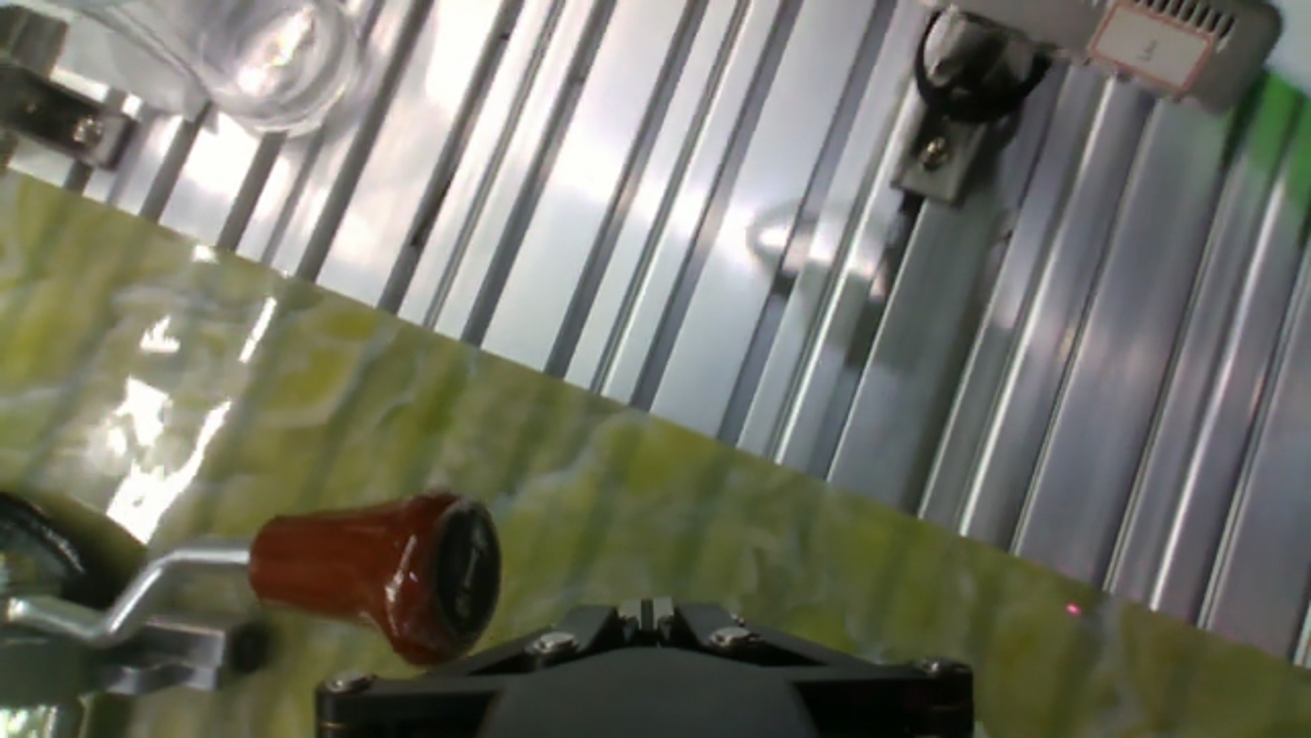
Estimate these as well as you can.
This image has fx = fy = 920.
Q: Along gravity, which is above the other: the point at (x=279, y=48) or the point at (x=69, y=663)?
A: the point at (x=69, y=663)
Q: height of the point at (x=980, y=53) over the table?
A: roughly 2.4 inches
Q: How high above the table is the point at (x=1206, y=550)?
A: roughly 0.0 inches
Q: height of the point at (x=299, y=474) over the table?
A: roughly 0.0 inches
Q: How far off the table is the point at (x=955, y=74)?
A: roughly 1.9 inches
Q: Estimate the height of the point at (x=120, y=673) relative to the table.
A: roughly 1.6 inches
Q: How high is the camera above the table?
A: roughly 15.5 inches
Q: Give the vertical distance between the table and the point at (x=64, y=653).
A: roughly 2.4 inches
